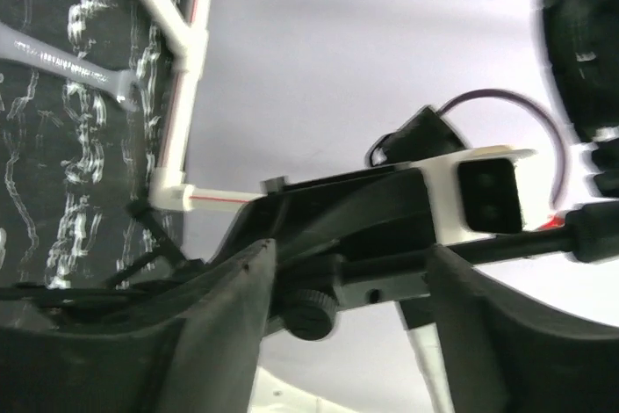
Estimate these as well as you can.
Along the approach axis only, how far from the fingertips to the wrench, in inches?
6.1 inches
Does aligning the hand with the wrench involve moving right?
nope
